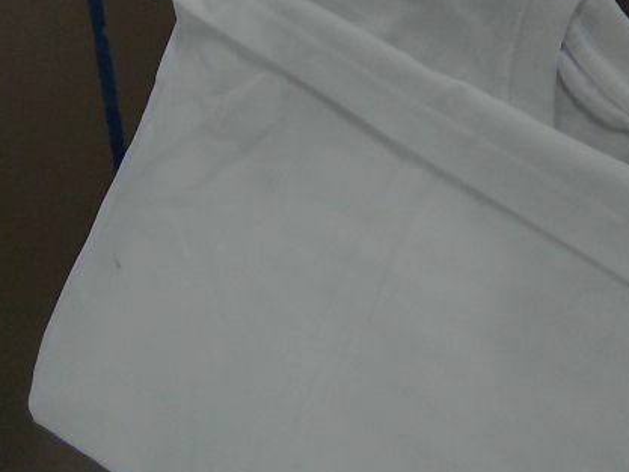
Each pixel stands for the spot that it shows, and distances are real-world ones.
**How far apart, point to point, are the spot at (47, 237) and the spot at (74, 365)?**
7.8 cm

**What's the camera's distance to the spot at (584, 462)?**
32.5 cm

**What's the camera depth reading for the spot at (47, 237)?**
43.2 cm

**Estimate the distance between the camera and the spot at (498, 62).**
31.7 cm

**Distance between the spot at (584, 462) and the spot at (424, 222) please**
13.3 cm

